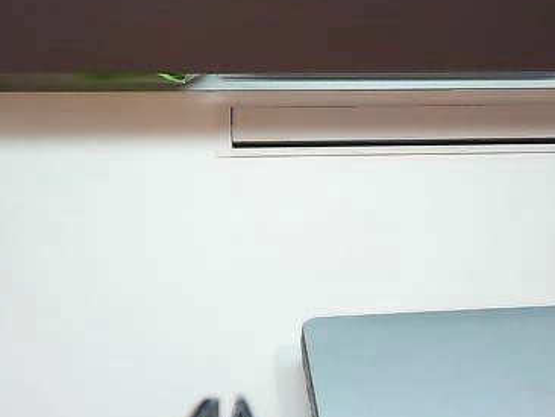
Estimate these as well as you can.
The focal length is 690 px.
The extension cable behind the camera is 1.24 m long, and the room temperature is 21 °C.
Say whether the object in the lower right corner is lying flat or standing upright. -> Lying flat
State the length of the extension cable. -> The extension cable is 1.24 m long.
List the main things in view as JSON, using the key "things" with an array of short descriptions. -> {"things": ["white surface", "grey-blue slab with a rounded corner", "dark brown band", "long rectangular outline with a dark line", "small bright green bit", "two dark gripper tips"]}
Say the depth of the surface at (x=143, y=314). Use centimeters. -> Maybe 38.7 cm.
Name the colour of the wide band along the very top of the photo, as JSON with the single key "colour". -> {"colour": "dark brown"}
